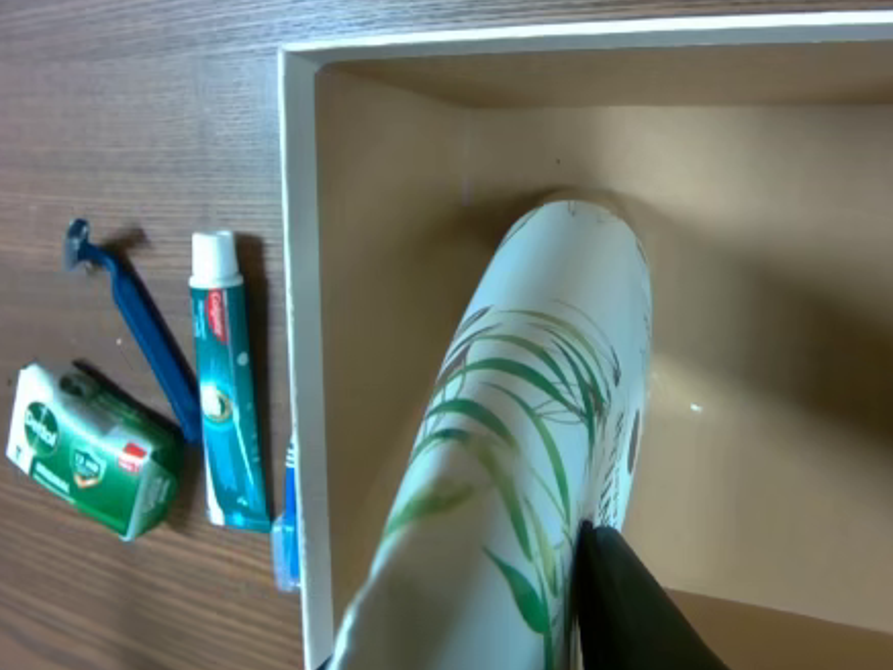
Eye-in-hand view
Give me the width of the toothpaste tube seen at x=238, y=495, please. Answer: Close to 2.3 cm.
